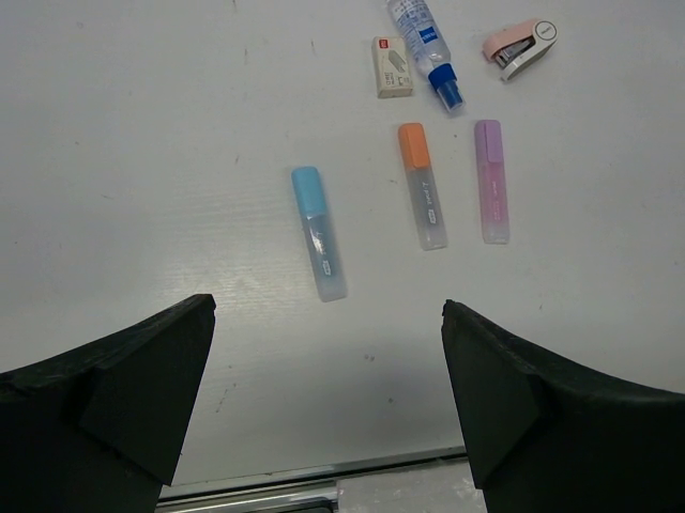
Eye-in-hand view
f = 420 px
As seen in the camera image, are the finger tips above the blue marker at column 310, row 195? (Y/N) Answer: N
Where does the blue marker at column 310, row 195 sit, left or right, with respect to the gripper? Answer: left
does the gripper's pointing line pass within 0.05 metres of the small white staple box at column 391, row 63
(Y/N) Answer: N
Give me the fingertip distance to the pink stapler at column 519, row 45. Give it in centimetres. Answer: roughly 37.7 centimetres
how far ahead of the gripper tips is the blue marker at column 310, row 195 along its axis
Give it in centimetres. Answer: roughly 19.1 centimetres
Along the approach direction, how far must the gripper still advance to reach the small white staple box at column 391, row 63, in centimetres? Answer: roughly 30.6 centimetres
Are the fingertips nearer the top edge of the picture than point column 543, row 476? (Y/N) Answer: Y
